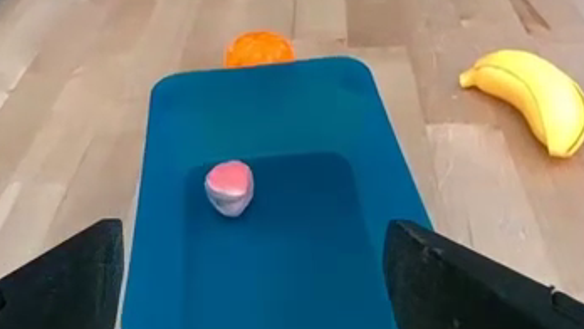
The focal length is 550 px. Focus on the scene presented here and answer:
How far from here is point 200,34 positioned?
49.2cm

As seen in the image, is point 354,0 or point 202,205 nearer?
point 202,205

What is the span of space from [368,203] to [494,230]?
6.8 centimetres

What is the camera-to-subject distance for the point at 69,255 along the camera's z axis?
7.9cm

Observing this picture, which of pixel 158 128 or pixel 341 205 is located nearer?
pixel 158 128

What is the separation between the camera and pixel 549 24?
0.480 metres

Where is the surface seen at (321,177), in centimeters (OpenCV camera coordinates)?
(1.7, 0.8, 34.9)

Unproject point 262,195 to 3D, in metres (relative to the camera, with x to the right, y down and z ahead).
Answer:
(-0.019, 0.019, 0.335)

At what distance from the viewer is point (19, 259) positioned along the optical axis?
0.995ft

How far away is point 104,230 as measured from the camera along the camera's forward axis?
0.303 feet

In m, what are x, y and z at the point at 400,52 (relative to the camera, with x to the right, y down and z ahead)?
(0.085, -0.091, 0.456)

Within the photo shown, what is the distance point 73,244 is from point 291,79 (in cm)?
26.1

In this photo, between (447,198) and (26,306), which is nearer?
(26,306)

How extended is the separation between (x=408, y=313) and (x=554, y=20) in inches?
17.94

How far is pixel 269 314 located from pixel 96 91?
25.5cm

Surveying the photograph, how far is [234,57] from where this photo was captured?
40.0 cm

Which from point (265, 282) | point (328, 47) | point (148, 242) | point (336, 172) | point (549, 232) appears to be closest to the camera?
point (148, 242)

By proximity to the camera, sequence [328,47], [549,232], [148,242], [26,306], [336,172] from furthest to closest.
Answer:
[328,47] > [336,172] > [549,232] > [148,242] > [26,306]

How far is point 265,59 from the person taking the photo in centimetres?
39.3

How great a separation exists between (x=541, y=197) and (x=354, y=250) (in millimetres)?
115

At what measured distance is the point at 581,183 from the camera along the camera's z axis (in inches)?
13.47

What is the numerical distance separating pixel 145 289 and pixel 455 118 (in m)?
0.252

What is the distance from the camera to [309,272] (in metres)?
0.294
